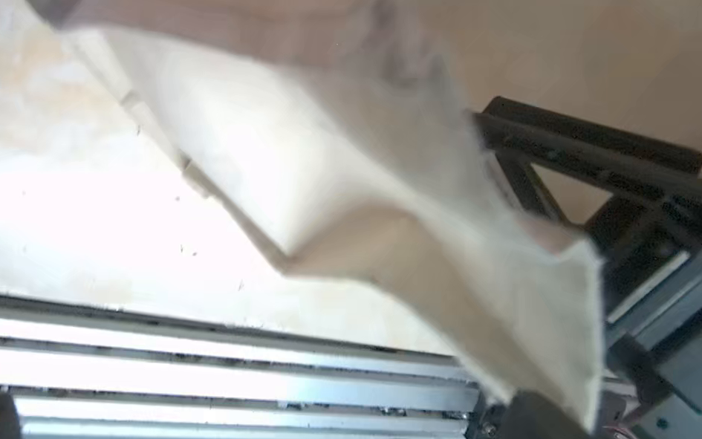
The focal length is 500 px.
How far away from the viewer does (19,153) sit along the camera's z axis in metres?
0.25

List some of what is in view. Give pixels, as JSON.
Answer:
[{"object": "bag", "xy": [310, 20]}]

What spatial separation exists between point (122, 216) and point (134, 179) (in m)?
0.02

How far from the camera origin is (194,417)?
36.5 cm

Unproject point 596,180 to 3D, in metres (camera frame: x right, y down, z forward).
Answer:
(0.074, -0.013, 0.174)

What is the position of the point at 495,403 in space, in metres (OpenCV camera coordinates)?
(0.125, 0.153, 0.525)

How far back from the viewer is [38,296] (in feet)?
0.93

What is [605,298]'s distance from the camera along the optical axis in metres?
0.17

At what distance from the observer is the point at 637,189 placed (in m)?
0.17

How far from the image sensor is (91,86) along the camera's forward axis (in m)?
0.25

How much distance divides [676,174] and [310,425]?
0.33m

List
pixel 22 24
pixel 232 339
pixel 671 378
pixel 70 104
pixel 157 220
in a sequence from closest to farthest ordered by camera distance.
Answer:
1. pixel 671 378
2. pixel 22 24
3. pixel 70 104
4. pixel 157 220
5. pixel 232 339

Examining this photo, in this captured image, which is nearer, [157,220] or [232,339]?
[157,220]

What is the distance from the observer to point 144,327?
326mm

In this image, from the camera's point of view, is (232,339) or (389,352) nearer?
(232,339)

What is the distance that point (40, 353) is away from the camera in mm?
293

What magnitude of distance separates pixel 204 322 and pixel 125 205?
3.95 inches

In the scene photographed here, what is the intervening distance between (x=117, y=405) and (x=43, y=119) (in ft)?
0.61
